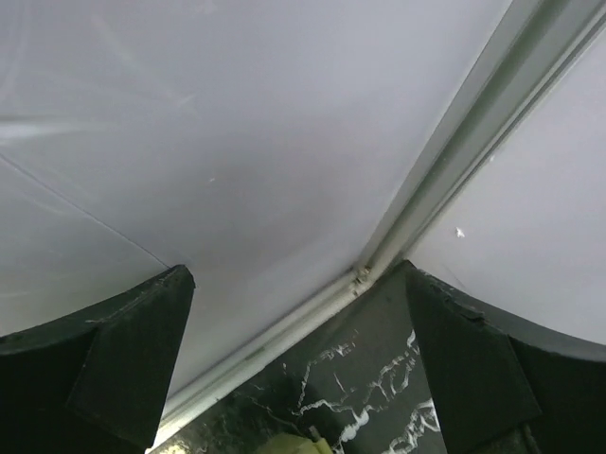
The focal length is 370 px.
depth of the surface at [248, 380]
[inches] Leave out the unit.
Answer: 11.9
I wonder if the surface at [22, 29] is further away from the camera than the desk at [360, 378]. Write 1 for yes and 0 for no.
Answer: 0
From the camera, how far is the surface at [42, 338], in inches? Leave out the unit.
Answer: 3.0
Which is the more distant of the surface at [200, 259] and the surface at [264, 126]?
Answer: surface at [200, 259]
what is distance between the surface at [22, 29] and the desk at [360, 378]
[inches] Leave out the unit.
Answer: 12.3
